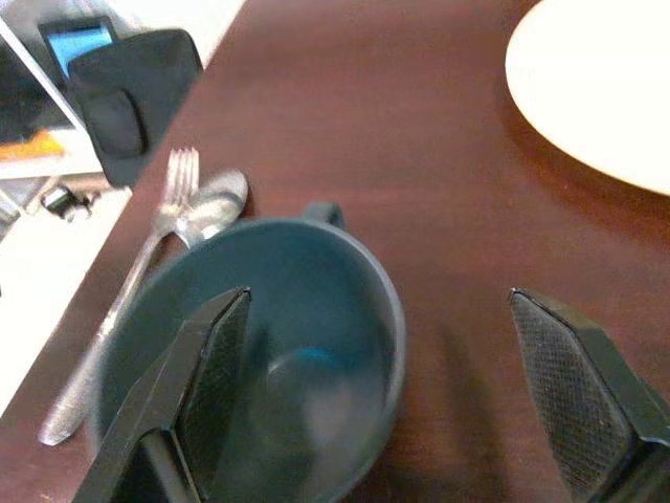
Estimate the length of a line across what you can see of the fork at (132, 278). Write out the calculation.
Physical span ≈ 20.8 cm
Edge pixels: (54, 445), (194, 149)
Span in the image = √((194 − 54)² + (445 − 149)²) = 327 px
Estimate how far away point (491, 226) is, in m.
0.224
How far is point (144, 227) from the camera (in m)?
0.283
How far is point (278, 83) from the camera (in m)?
0.372
